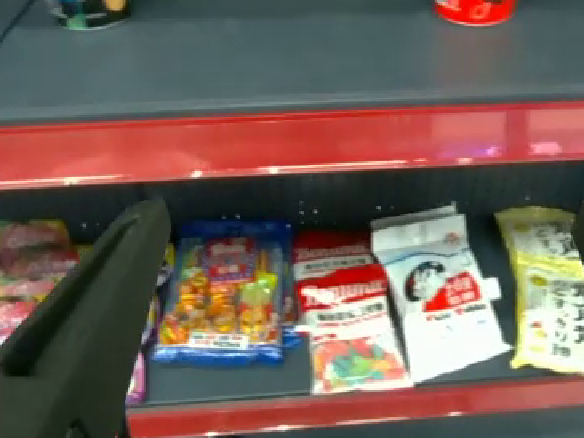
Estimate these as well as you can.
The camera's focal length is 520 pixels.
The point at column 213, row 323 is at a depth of 0.679 m.
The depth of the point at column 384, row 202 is 0.812 m.
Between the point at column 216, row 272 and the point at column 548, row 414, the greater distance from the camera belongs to the point at column 548, row 414.
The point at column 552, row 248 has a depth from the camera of 0.752 m.
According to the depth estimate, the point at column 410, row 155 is 0.354 m from the camera.
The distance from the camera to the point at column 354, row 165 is 0.357 m.
